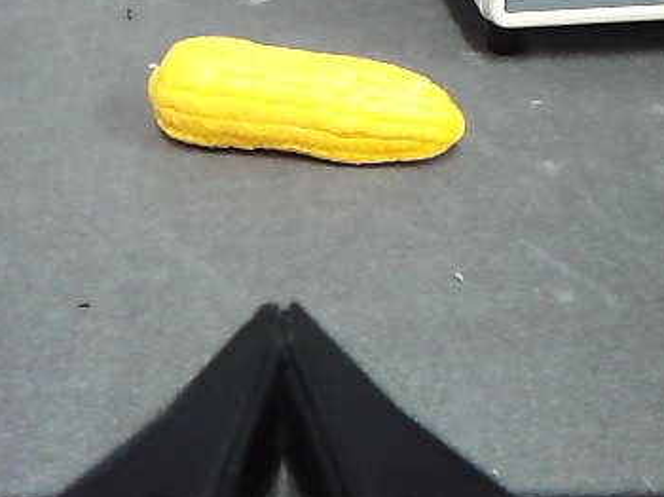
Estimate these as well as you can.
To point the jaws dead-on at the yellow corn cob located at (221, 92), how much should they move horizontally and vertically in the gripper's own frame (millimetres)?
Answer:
25mm to the left, 27mm down
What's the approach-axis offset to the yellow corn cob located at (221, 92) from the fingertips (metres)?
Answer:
0.237m
